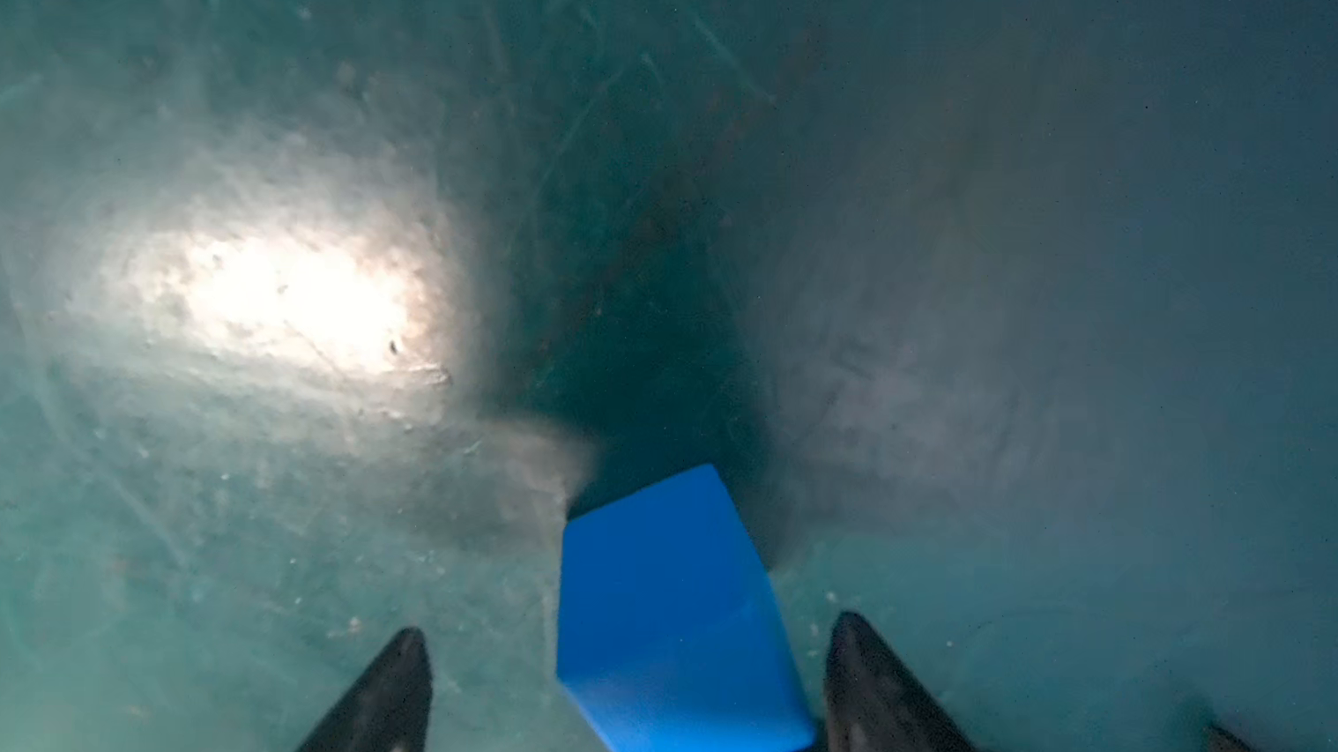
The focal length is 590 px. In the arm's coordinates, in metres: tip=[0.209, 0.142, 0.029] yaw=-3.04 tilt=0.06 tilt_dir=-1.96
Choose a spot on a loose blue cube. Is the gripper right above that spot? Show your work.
Loose blue cube: pixel (677, 636)
Spot straight below the gripper: (606, 655)
Error right in the image ≈ 0.009 m
Error up in the image ≈ 0.014 m
Image right, in the arm's axes = (cos(yaw), sin(yaw)) = (cos(-3.04), sin(-3.04)) = (-0.995, -0.101)
Image up, in the arm's axes = (-sin(yaw), cos(yaw)) = (0.101, -0.995)
Move = error right * image right + error up * image up = 0.009 * (-0.995, -0.101) + 0.014 * (0.101, -0.995) = (-0.008, -0.015) m
Goal = tip + move = (0.209, 0.142) + (-0.008, -0.015) = (0.201, 0.127) m
Distance to move = sqrt((-0.008)^2 + (-0.015)^2) = 0.017 m
Lined up (within 0.02 m)? 0.017 < 0.02, so yes
